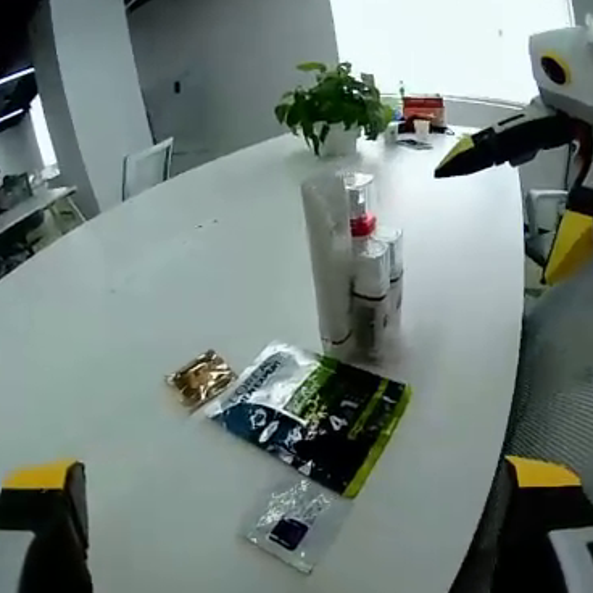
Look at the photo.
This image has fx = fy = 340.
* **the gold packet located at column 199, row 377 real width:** 6 centimetres
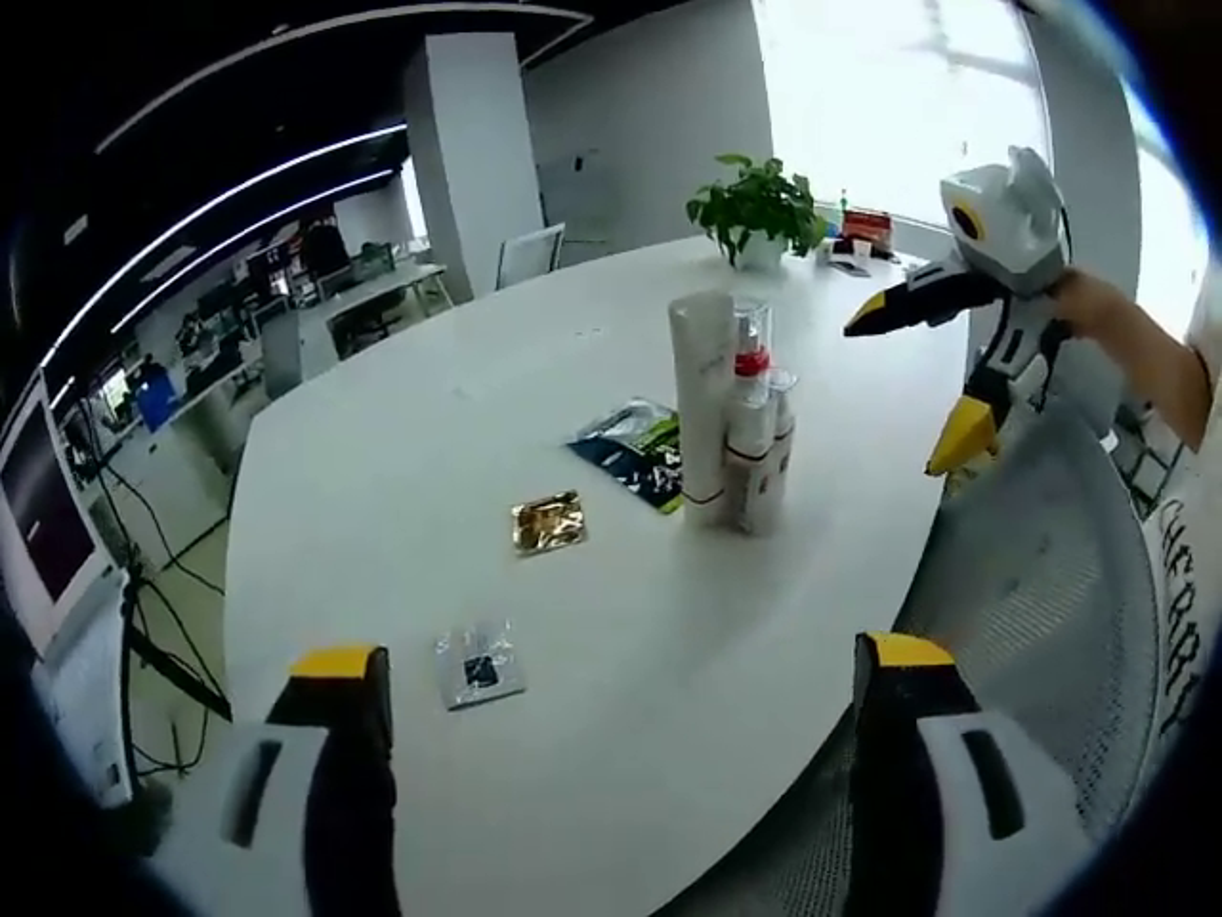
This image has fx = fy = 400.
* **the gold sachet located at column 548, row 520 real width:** 6 centimetres
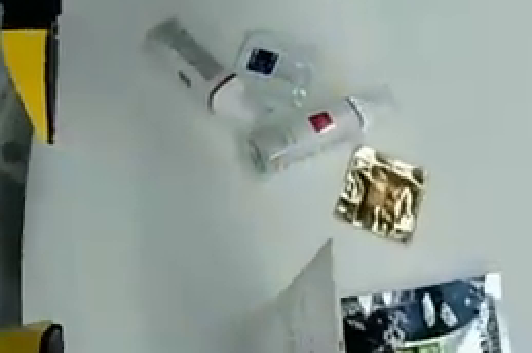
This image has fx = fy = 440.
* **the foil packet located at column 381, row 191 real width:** 6 centimetres
